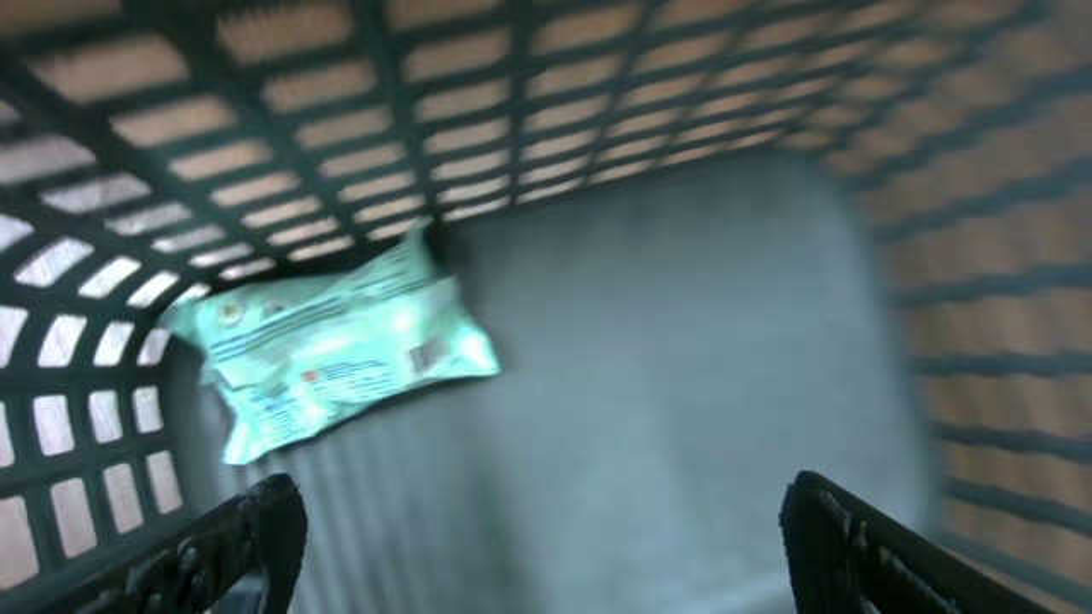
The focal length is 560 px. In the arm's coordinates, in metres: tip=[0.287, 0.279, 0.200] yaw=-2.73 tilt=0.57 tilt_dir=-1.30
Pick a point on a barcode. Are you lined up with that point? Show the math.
Barcode: at (427, 355)
Where the gripper would land: (511, 416)
Gap right in the picture: about -0.040 m
Gap up in the picture: about 0.029 m
Picture right, in the arm's axes = (cos(yaw), sin(yaw)) = (cos(-2.73), sin(-2.73)) = (-0.916, -0.400)
Picture up, in the arm's axes = (-sin(yaw), cos(yaw)) = (0.400, -0.916)
Move = gap right * picture right + gap up * picture up = -0.040 * (-0.916, -0.400) + 0.029 * (0.400, -0.916) = (0.048, -0.011) m
New position = tip + move = (0.287, 0.279) + (0.048, -0.011) = (0.335, 0.268) m
Length of the move = sqrt(0.048^2 + (-0.011)^2) = 0.049 m
Lined up (within 0.02 m)? 0.049 >= 0.02, so no
